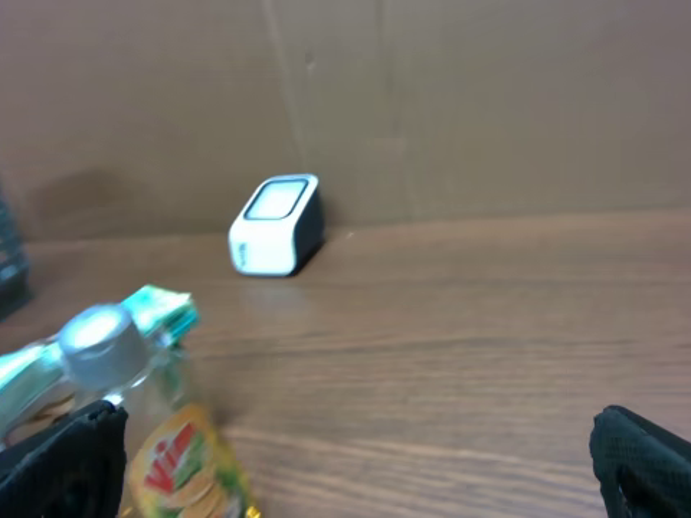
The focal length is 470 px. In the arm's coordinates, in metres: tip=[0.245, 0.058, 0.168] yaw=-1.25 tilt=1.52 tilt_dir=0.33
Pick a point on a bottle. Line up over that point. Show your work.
Bottle: pixel (130, 371)
Where the gripper would land: below the picture
Gap right in the picture ≈ -0.113 m
Gap up in the picture ≈ 0.086 m
Picture right, in the arm's axes = (cos(yaw), sin(yaw)) = (cos(-1.25), sin(-1.25)) = (0.315, -0.949)
Picture up, in the arm's axes = (-sin(yaw), cos(yaw)) = (0.949, 0.315)
Move = gap right * picture right + gap up * picture up = -0.113 * (0.315, -0.949) + 0.086 * (0.949, 0.315) = (0.046, 0.134) m
Goal = tip + move = (0.245, 0.058) + (0.046, 0.134) = (0.291, 0.192) m
Length of the move = sqrt(0.046^2 + 0.134^2) = 0.142 m
Lined up before the move (within 0.02 m)? 0.142 >= 0.02, so no
